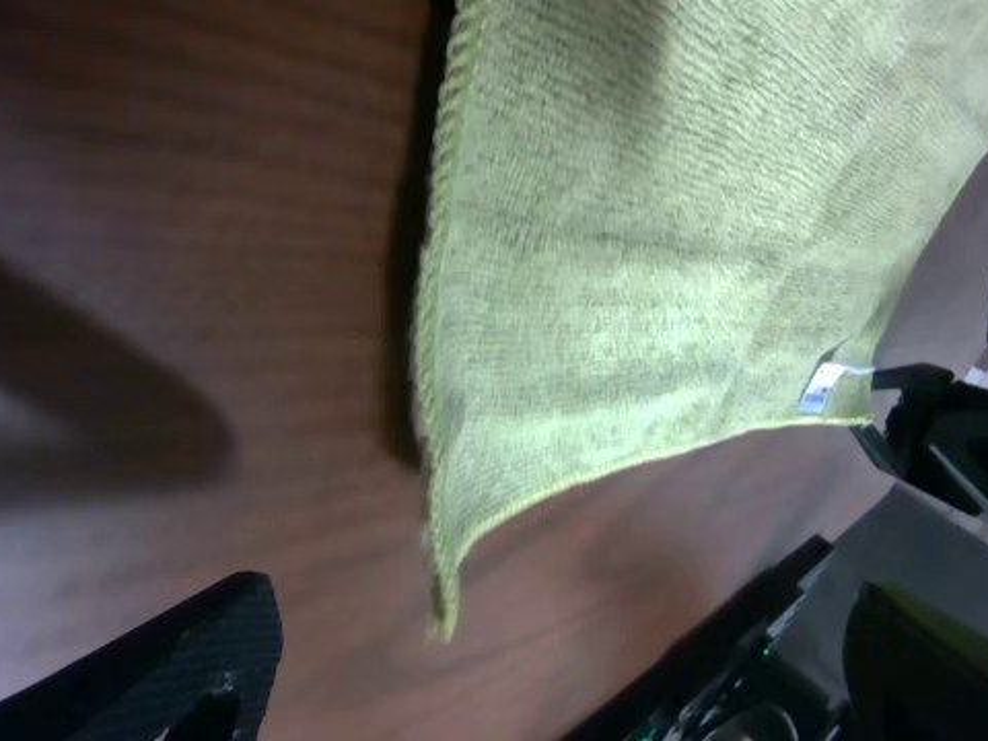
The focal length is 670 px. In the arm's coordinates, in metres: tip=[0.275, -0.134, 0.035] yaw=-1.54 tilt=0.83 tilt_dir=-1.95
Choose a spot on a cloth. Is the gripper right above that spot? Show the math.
Cloth: at (709, 153)
Spot straight below the gripper: (366, 432)
Error right in the image ≈ 0.089 m
Error up in the image ≈ 0.025 m
Image right, in the arm's axes = (cos(yaw), sin(yaw)) = (cos(-1.54), sin(-1.54)) = (0.031, -1.000)
Image up, in the arm's axes = (-sin(yaw), cos(yaw)) = (1.000, 0.031)
Move = error right × image right + error up × image up = 0.089 × (0.031, -1.000) + 0.025 × (1.000, 0.031) = (0.028, -0.088) m
Target = tip + move = (0.275, -0.134) + (0.028, -0.088) = (0.303, -0.222) m
Distance to move = √(0.028² + (-0.088)²) = 0.092 m
Lined up (within 0.02 m)? 0.092 ≥ 0.02, so no
